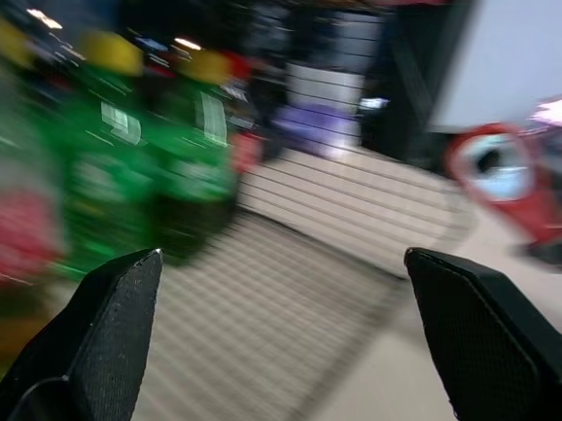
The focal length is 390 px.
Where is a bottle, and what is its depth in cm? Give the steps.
Location: (109, 164)
Endpoints: (62, 154), (149, 157)
Size in the image = √((149 - 62)² + (157 - 154)²) = 87 px
Actual size ≈ 5.2 cm
Distance from the camera = focal length × actual size / size in the image = 390 × 5.2 / 87 = 23.3 cm
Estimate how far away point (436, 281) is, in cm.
8.8
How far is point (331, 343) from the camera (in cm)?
25.2
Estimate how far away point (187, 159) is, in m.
0.265
